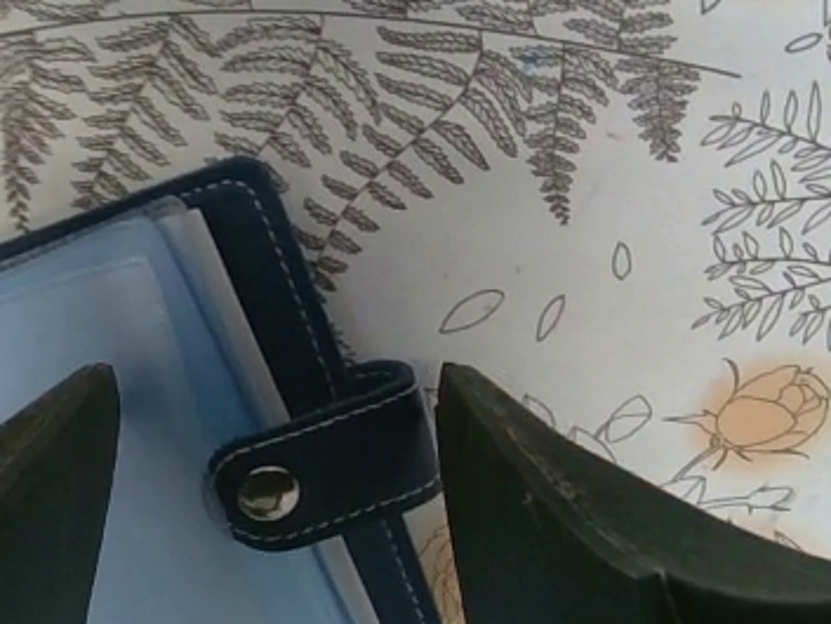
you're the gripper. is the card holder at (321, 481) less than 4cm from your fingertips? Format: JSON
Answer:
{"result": true}
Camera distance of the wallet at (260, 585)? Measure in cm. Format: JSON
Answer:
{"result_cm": 16.4}
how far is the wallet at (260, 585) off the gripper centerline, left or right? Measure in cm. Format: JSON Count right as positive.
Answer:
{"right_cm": -0.3}
